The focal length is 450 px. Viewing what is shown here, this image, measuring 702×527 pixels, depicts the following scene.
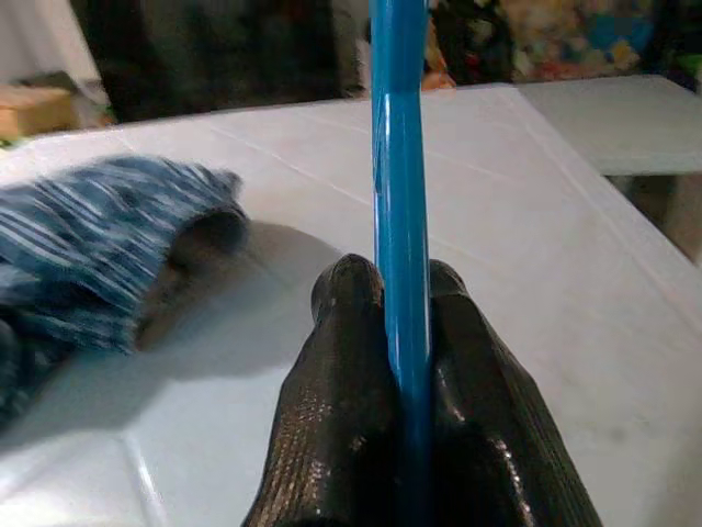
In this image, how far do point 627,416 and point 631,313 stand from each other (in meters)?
0.073

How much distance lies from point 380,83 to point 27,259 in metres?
0.231

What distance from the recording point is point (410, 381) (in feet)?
0.208

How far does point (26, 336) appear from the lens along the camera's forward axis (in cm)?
23.6

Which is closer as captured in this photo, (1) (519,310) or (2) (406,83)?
(2) (406,83)

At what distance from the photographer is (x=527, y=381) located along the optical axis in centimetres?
6.4

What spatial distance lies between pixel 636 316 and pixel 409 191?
225 mm

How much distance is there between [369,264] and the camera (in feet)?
0.282

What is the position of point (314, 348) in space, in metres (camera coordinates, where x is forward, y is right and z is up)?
(0.067, -0.005, -0.013)

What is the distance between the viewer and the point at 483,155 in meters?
0.448

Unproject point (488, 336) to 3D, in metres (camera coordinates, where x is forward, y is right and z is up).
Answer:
(0.069, 0.022, -0.012)

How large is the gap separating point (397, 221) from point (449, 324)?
0.018m

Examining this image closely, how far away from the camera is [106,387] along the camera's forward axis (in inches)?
9.18

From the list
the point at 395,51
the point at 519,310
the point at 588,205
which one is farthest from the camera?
the point at 588,205

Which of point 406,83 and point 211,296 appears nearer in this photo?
point 406,83

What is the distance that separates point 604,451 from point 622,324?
0.083 metres

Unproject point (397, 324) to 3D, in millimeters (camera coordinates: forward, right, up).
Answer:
(66, 7, -9)

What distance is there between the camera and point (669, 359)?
8.43 inches

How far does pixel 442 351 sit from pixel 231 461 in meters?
0.157

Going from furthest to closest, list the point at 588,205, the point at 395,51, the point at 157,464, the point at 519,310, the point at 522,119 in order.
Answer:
the point at 522,119
the point at 588,205
the point at 519,310
the point at 157,464
the point at 395,51

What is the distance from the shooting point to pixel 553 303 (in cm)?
25.5

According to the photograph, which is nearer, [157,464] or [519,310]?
[157,464]

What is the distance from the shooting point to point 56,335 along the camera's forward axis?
24.2 cm
